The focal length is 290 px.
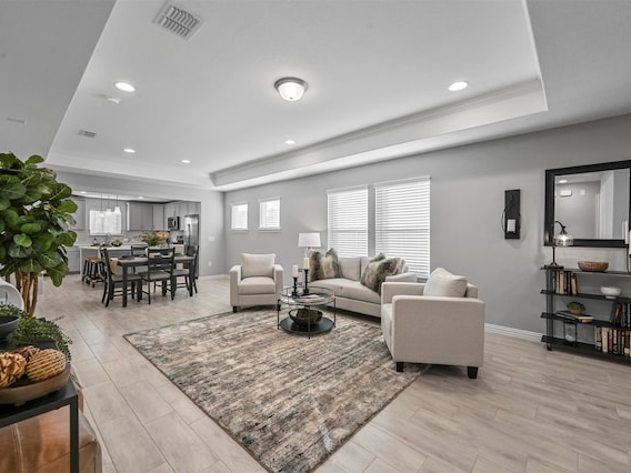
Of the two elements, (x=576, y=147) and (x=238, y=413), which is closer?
(x=238, y=413)

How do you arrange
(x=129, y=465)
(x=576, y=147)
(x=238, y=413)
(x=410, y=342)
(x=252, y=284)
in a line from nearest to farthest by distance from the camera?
(x=129, y=465) < (x=238, y=413) < (x=410, y=342) < (x=576, y=147) < (x=252, y=284)

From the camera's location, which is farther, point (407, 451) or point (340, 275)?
point (340, 275)

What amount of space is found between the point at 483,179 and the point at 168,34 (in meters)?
3.92

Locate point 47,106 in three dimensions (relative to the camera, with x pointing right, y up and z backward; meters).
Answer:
(-2.53, 1.23, -2.70)

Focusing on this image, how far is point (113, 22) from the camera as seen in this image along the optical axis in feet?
6.71

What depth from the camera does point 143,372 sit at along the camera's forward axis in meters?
2.65

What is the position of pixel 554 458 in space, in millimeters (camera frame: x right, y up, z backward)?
(1374, -1276, -1732)

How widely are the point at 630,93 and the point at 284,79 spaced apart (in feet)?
10.2

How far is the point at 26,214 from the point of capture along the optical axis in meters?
1.54

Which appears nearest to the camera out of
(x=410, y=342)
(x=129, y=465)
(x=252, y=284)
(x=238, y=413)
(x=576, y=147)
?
(x=129, y=465)

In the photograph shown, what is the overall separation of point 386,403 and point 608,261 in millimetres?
3008

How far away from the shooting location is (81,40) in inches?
71.1

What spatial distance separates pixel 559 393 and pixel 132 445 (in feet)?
10.3

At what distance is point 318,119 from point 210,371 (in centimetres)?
324

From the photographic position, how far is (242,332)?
3682 millimetres

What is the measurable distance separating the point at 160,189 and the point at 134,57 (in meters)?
5.17

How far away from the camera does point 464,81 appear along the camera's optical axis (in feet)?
9.77

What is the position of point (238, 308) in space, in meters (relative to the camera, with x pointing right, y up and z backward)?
(-1.27, -1.17, -4.77)

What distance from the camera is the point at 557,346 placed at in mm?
3374

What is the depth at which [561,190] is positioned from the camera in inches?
138

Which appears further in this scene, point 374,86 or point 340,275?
point 340,275

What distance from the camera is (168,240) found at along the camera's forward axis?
954 cm
